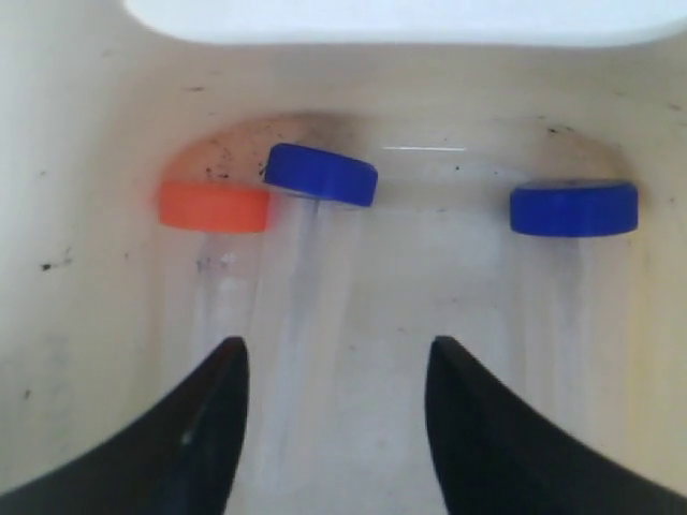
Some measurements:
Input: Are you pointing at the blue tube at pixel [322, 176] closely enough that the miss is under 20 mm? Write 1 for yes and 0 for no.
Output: 0
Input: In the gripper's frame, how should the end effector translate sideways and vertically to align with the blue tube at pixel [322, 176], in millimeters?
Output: 5 mm left, 34 mm up
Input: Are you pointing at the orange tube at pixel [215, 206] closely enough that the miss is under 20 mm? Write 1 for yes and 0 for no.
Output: 0
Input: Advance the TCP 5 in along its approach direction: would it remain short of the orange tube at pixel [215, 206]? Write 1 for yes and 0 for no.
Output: 0
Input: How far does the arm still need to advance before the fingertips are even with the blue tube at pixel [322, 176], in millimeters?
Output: 49 mm
